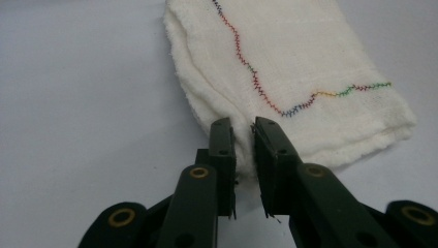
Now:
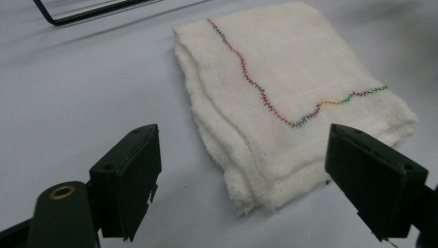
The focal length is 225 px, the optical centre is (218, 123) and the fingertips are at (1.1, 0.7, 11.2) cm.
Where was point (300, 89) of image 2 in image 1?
[296, 75]
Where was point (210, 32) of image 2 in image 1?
[205, 2]
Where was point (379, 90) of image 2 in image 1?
[382, 86]
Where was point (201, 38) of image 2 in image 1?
[194, 6]
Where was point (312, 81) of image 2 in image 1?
[310, 67]
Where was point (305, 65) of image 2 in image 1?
[305, 50]
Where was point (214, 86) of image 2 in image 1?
[203, 58]
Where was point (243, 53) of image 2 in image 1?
[238, 28]
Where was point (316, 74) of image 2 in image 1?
[316, 62]
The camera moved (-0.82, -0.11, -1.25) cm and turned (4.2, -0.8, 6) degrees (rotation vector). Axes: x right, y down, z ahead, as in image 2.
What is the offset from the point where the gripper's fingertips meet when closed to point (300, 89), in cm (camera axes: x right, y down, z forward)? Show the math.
In image 1: (296, 75)
Lens distortion: small
Without the rotation = (296, 75) rotated by (-4.2, 0.8, -6) degrees = (294, 84)
Shift in x = 294 − 300 = -6 px, too small to triangulate
Estimated depth ≈ 14.8 cm
Right of the camera = (x − centre x) × depth / focal length = (300 − 218) × 14.8 / 225 = 5.4 cm
Down from the camera = (y − centre y) × depth / focal length = (89 − 123) × 14.8 / 225 = -2.2 cm
Offset = (right, down, depth) − fingertips = (5.4, -2.2, 14.8) − (1.1, 0.7, 11.2) = (4.3, -2.9, 3.6) cm
Would the fingertips close on that exact spot? no
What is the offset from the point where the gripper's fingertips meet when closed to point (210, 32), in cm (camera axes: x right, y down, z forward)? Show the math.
In image 1: (205, 2)
Lens distortion: small
Without the rotation = (205, 2) rotated by (-4.2, 0.8, -6) degrees = (197, 24)
Shift in x = 197 − 210 = -13 px
Pixels from centre = 197 − 218 = -21 px
Depth = (focal length × move right − pixels from centre × move ahead) / shift = (225 × (-0.82) − (-21) × (-1.25)) / (-13) = (-184.5 − 26.25) / (-13) = -210.75 / (-13) = 16.2 cm
Right of the camera = (x − centre x) × depth / focal length = (210 − 218) × 16.2 / 225 = -0.6 cm
Down from the camera = (y − centre y) × depth / focal length = (32 − 123) × 16.2 / 225 = -6.6 cm
Offset = (right, down, depth) − fingertips = (-0.6, -6.6, 16.2) − (1.1, 0.7, 11.2) = (-1.7, -7.3, 5.0) cm
Would the fingertips close on that exact spot? no
